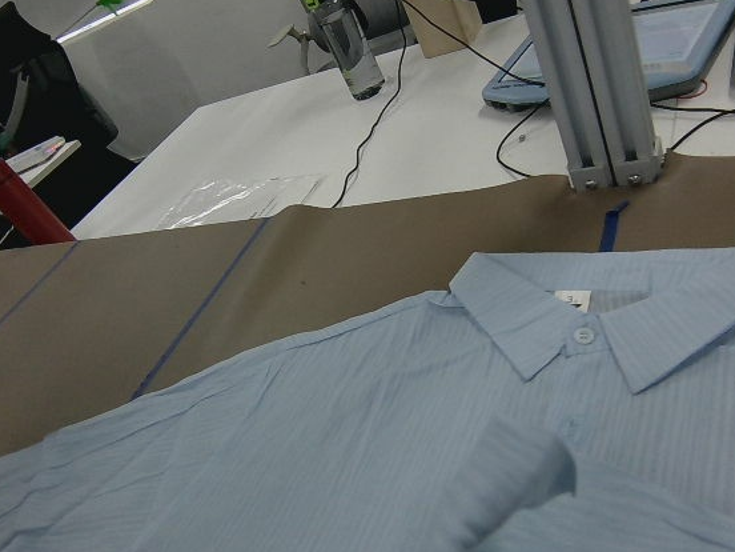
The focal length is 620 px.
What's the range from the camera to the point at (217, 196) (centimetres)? Approx. 112.4 centimetres.
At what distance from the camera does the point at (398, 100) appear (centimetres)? Approx. 108.8 centimetres.
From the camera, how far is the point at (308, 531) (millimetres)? Approx. 379 millimetres.
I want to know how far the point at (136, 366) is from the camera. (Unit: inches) Approx. 24.1 inches.
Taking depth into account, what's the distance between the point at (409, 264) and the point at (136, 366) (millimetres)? Approx. 292 millimetres.
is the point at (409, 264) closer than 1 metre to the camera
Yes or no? Yes.
